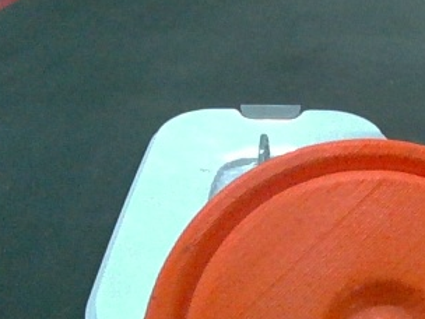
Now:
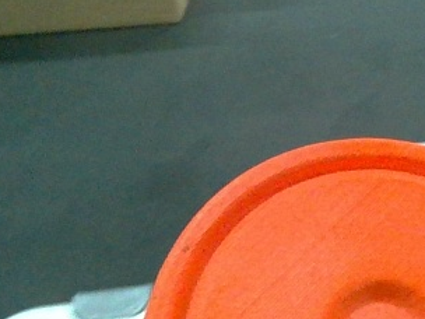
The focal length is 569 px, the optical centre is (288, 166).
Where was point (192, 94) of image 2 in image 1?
[307, 20]
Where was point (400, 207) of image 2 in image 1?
moved
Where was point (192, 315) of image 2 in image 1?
moved
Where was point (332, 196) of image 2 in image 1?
moved
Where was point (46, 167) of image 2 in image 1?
[194, 48]
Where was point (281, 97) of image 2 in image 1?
[383, 29]
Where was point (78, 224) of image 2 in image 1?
[227, 80]
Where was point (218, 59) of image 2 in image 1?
[326, 3]
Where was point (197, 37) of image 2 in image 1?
out of view
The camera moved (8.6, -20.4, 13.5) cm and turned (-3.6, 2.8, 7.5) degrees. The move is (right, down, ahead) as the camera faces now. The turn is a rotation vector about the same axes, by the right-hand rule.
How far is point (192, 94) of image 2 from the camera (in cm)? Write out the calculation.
Same point in image 1: (307, 20)
Lens distortion: small
Without the rotation = (307, 20) rotated by (3.6, -2.8, -7.5) degrees = (257, -18)
Shift in y = -18 − 94 = -112 px
Pixels from centre = -18 − 166 = -184 px
Depth = (focal length × move down − pixels from centre × move ahead) / shift = (569 × (-20.4) − (-184) × 13.5) / (-112) = (-11607.6 − (-2484)) / (-112) = -9123.6 / (-112) = 81.5 cm
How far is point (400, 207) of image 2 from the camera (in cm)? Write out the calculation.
Same point in image 1: it moved, so can't triangulate
Depth ≈ 6.6 cm
